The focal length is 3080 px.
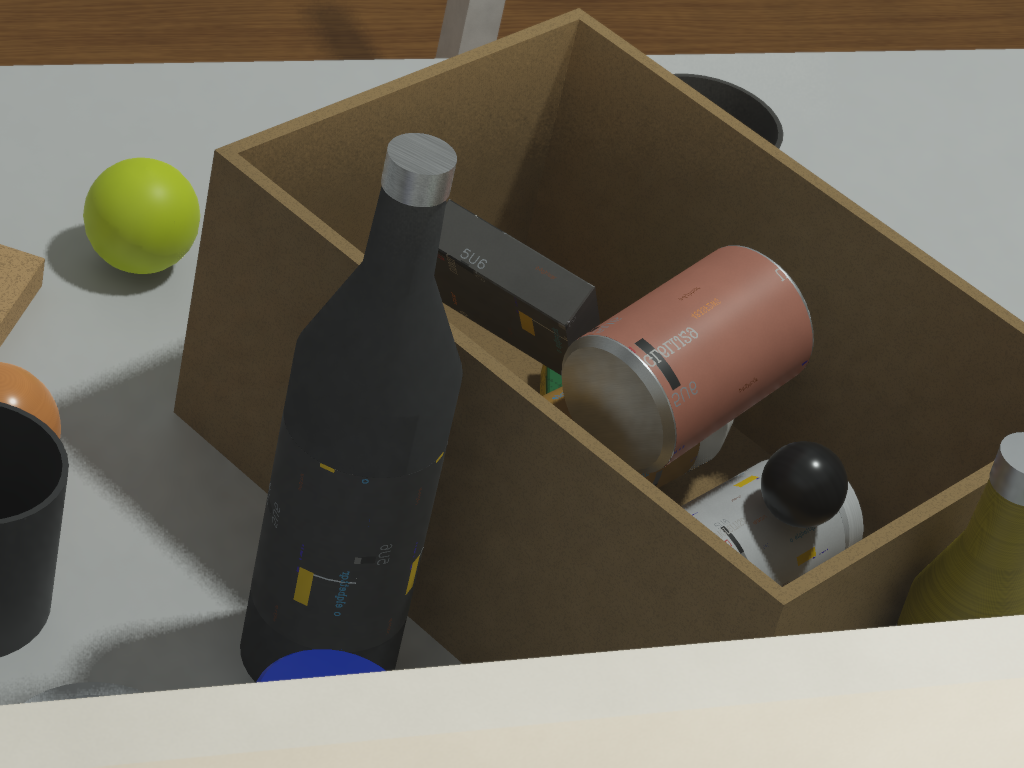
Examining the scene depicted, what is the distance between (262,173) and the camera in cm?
149.5

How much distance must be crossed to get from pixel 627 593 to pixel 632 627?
0.056 ft

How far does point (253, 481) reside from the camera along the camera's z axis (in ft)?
5.177

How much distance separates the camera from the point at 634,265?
169.4 centimetres

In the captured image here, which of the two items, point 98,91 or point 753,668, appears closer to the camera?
point 753,668

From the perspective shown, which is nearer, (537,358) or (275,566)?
(275,566)

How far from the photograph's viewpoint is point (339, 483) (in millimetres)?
1372

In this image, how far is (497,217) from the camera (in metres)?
1.714

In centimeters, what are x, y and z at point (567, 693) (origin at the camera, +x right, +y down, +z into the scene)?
(1.2, 7.0, 69.2)

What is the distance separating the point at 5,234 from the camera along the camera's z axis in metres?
1.696

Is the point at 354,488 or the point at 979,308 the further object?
the point at 979,308

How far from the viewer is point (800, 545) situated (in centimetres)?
152.9

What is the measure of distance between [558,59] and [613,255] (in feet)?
0.379

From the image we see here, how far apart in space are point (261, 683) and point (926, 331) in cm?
92.4

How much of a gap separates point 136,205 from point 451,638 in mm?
314

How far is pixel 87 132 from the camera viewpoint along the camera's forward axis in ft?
5.851

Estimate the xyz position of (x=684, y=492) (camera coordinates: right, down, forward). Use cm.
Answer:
(9.1, 5.8, 163.1)
